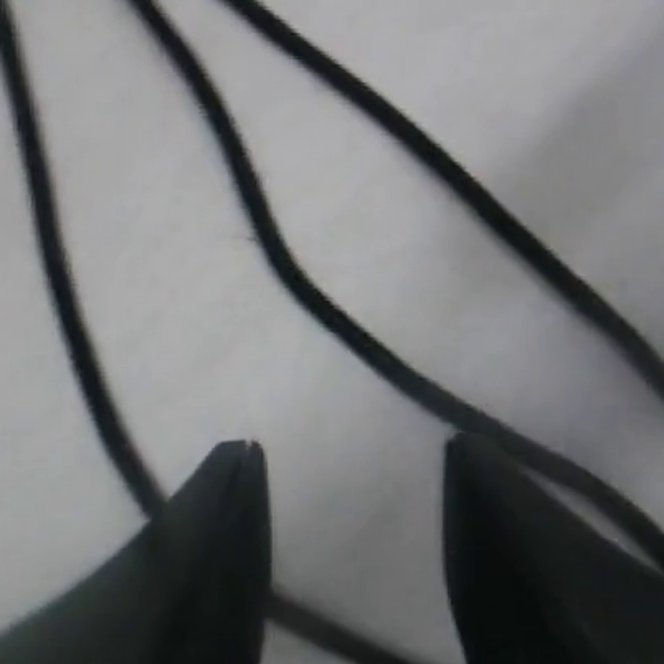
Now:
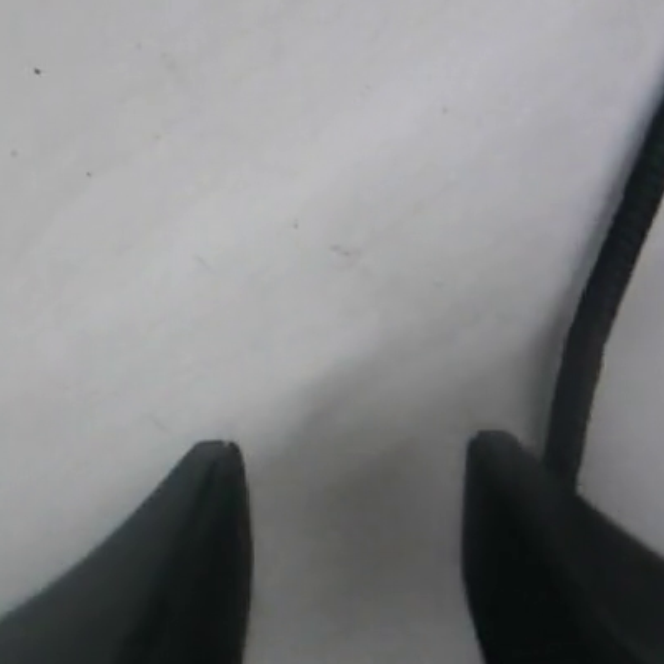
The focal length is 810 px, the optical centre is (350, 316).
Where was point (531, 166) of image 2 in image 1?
[4, 391]
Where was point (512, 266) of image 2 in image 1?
[0, 461]
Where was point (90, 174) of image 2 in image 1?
out of view
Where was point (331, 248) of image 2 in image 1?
out of view
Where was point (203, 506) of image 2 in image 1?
on the gripper
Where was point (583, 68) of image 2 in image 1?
[30, 325]
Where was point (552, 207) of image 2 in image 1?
[22, 416]
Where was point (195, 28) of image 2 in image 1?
out of view
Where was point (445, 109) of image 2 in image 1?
out of view
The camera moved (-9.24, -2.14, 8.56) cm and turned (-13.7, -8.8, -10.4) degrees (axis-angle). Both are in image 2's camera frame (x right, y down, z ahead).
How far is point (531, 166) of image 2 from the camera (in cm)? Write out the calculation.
In image 1: (4, 391)
Lens distortion: small
Without the rotation = (4, 391) rotated by (13.7, 8.8, 10.4) degrees = (149, 147)
Parallax in x = 149 - 531 = -382 px
Pixels from centre = 149 - 350 = -201 px
Depth = (focal length * move right - pixels from centre * move ahead) / parallax = (810 * (-9.24) - (-201) * 8.56) / (-382) = (-7484.4 - (-1720.56)) / (-382) = -5763.84 / (-382) = 15.1 cm
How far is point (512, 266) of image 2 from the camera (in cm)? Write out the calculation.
In image 1: (0, 461)
Lens distortion: small
Without the rotation = (0, 461) rotated by (13.7, 8.8, 10.4) degrees = (139, 213)
Parallax in x = 139 - 512 = -373 px
Pixels from centre = 139 - 350 = -211 px
Depth = (focal length * move right - pixels from centre * move ahead) / parallax = (810 * (-9.24) - (-211) * 8.56) / (-373) = (-7484.4 - (-1806.16)) / (-373) = -5678.24 / (-373) = 15.2 cm
